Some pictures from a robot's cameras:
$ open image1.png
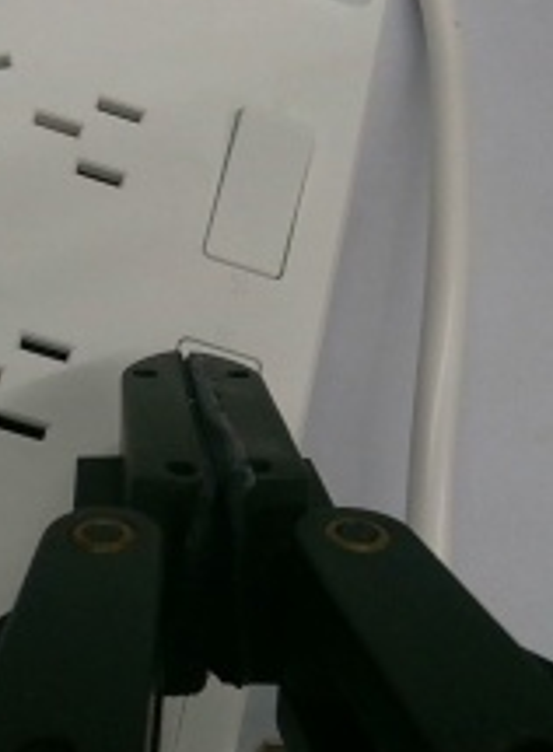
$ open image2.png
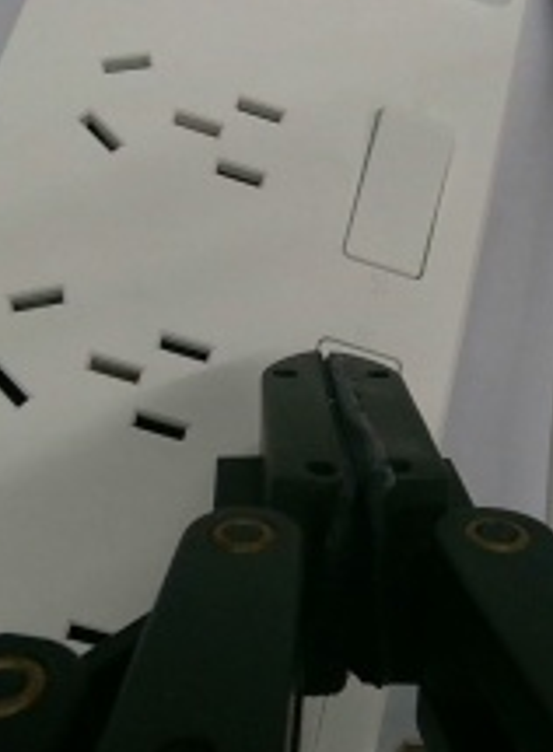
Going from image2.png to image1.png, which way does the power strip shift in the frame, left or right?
left
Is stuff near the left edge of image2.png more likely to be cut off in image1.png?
yes
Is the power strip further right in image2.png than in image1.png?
yes
